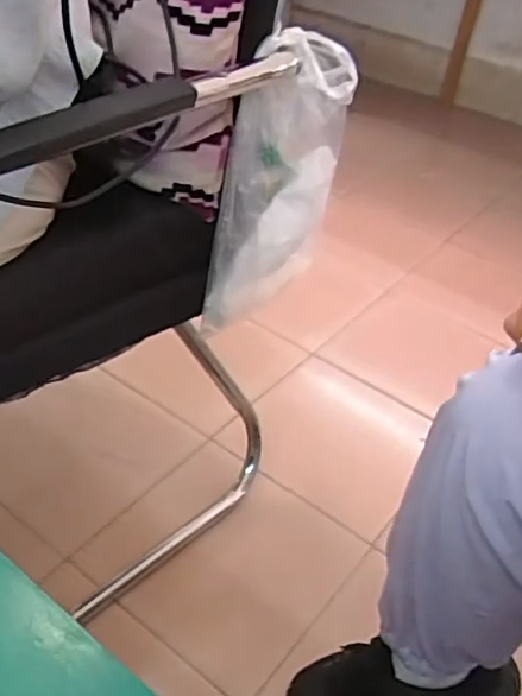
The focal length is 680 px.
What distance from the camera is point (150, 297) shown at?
67.0cm

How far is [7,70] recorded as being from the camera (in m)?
0.44

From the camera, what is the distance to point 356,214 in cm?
162.9

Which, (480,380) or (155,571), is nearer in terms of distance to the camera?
(480,380)

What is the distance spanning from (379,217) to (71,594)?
114.6 cm

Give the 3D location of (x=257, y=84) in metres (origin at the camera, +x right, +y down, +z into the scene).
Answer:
(-0.004, -0.228, 0.605)

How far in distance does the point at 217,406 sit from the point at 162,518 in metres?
0.23

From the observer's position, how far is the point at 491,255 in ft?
5.21

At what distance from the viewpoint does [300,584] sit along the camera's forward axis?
0.91 m

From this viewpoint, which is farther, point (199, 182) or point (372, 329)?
point (372, 329)

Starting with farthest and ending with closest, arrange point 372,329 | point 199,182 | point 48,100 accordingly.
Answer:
point 372,329
point 199,182
point 48,100

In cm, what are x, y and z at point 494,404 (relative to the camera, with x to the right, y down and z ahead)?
(14.0, 3.4, 41.3)

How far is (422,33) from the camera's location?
2.12 m

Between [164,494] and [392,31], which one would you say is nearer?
[164,494]

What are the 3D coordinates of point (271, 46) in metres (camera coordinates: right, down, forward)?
(0.009, -0.263, 0.612)

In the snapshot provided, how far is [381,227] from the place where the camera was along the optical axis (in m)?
1.61

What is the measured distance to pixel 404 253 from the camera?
1.56 metres

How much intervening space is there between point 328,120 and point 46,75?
260 mm

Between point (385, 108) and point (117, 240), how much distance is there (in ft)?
5.46

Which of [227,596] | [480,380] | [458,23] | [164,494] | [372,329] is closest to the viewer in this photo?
[480,380]

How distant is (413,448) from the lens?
1.16 m

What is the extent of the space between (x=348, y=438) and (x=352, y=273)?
44.2 centimetres

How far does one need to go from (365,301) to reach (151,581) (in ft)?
2.59
